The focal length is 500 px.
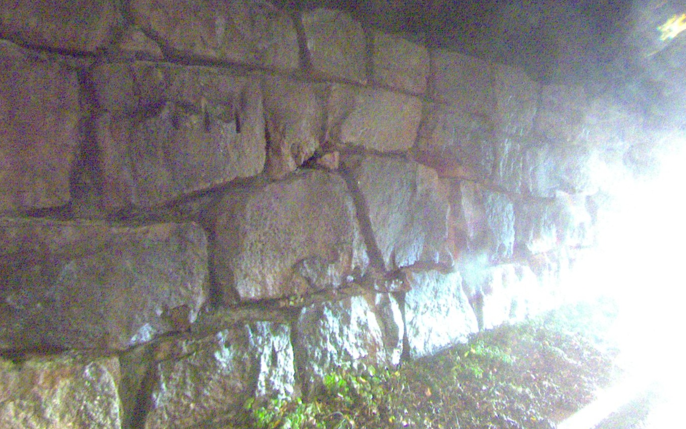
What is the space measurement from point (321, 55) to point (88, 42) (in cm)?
141

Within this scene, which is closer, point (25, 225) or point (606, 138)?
point (25, 225)

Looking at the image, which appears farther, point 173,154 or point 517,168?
point 517,168

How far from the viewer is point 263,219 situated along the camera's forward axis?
2.84 m

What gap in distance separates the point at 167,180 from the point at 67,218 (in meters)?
0.48

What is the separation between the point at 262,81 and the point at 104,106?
91cm

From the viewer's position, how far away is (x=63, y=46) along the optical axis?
2303 mm

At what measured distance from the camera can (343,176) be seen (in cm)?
331

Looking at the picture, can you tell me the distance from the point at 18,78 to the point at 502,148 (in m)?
3.81

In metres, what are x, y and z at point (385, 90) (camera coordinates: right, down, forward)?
(0.31, -0.88, 3.64)

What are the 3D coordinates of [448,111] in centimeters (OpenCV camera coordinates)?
(87, -81, 410)

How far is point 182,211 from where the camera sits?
2.73 metres

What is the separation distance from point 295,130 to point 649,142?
21.6 ft

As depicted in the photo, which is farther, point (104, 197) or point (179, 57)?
point (179, 57)

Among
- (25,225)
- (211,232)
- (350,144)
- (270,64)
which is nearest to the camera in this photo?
(25,225)

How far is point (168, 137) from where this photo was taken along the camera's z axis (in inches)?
98.0

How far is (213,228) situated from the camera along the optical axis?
2.72 m

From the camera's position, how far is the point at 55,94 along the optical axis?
2154mm

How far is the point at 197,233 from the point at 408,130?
1904 mm

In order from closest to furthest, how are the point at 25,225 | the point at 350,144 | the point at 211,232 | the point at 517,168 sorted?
the point at 25,225, the point at 211,232, the point at 350,144, the point at 517,168

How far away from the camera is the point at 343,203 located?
323cm

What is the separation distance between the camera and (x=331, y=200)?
10.5 ft

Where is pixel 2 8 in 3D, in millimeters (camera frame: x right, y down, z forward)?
(-1436, -833, 2047)
